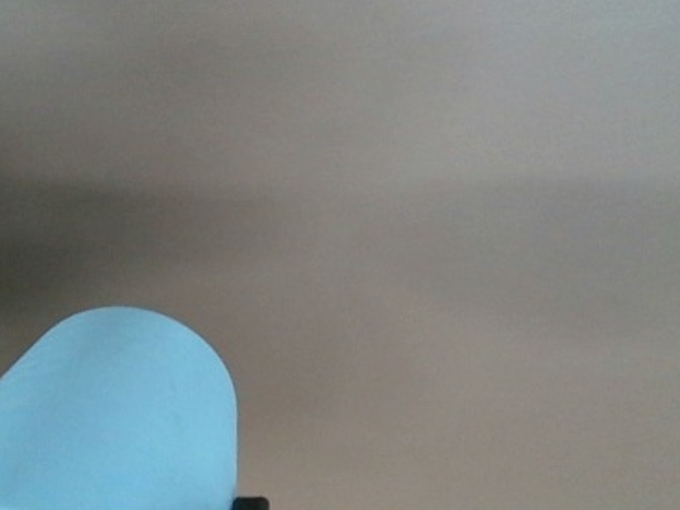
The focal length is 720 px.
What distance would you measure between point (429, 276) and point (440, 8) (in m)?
0.12

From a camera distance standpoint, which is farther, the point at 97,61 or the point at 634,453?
the point at 634,453

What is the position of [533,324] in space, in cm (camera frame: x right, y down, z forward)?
(9.3, 3.4, 35.7)

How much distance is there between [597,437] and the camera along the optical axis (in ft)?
1.27

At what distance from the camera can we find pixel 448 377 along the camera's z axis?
372 millimetres

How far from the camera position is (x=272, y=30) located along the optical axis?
0.30 metres

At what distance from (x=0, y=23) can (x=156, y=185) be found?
0.10 meters

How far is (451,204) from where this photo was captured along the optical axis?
0.33 m

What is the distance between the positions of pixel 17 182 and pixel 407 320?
0.20 metres

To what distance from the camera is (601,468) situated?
39.7 centimetres

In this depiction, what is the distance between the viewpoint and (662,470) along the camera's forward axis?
0.40 m

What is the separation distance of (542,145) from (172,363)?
21.4 centimetres

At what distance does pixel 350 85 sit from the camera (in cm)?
30.6

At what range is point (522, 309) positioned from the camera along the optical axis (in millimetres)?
354

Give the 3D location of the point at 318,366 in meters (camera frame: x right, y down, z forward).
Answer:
(-0.012, 0.058, 0.371)

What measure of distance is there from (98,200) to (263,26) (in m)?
0.11

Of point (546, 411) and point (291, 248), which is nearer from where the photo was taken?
point (291, 248)

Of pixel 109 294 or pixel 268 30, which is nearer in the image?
pixel 268 30

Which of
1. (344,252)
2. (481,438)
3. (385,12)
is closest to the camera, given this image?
(385,12)

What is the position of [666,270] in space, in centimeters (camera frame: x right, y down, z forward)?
(14.9, 0.7, 34.2)

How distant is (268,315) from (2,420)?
0.24 m

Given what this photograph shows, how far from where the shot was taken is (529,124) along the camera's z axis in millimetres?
313

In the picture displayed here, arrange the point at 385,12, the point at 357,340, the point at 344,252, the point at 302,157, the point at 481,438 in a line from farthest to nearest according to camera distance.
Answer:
1. the point at 481,438
2. the point at 357,340
3. the point at 344,252
4. the point at 302,157
5. the point at 385,12
